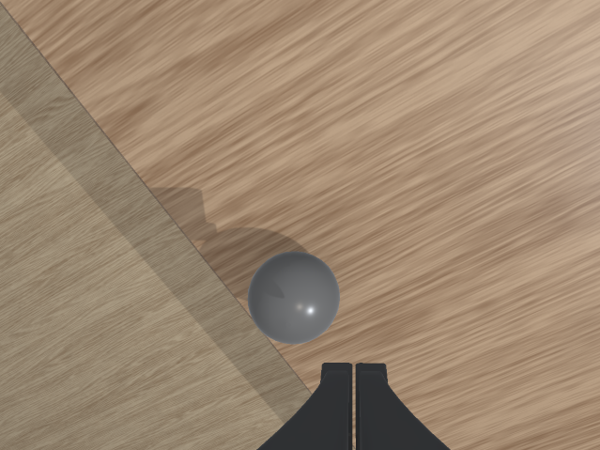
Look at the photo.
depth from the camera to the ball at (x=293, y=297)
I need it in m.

0.180m

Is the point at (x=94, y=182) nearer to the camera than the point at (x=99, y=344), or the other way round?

the point at (x=94, y=182)

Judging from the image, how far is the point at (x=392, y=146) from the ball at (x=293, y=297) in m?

0.074m

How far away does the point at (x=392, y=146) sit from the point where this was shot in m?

0.189m

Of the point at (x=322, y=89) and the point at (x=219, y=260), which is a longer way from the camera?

the point at (x=219, y=260)

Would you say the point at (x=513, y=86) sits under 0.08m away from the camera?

no

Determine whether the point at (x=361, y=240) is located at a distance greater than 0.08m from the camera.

yes

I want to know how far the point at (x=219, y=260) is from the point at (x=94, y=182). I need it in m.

1.087m

